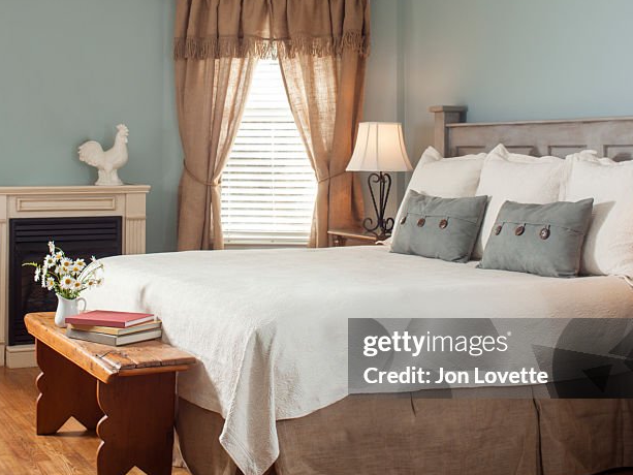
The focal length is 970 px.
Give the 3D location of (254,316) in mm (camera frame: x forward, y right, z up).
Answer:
(3053, -197, -250)

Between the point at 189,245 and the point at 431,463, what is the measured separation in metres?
3.09

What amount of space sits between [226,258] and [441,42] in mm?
2373

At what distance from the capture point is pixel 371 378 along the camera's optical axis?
322 cm

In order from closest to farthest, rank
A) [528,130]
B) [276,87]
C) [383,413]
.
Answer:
[383,413] < [528,130] < [276,87]

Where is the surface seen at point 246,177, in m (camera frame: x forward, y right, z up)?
(6.36, -0.46, 0.40)

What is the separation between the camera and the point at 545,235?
396 centimetres

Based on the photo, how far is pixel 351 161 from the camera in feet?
18.9

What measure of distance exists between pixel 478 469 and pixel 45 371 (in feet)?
6.07

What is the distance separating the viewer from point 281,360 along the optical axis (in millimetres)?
3009

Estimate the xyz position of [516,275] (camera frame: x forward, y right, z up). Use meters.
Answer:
(3.91, 0.79, -0.15)

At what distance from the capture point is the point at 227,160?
20.6 ft

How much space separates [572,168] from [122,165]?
2.85 m

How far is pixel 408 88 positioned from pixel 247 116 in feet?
3.46

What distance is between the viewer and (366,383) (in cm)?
321

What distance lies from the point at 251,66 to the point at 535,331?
10.5 feet

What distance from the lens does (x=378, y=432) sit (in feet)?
10.7

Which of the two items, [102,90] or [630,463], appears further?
[102,90]

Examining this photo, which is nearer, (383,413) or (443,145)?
(383,413)

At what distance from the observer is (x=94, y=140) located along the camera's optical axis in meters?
5.98

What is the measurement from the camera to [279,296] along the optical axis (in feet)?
10.6

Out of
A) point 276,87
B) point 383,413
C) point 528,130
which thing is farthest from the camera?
point 276,87
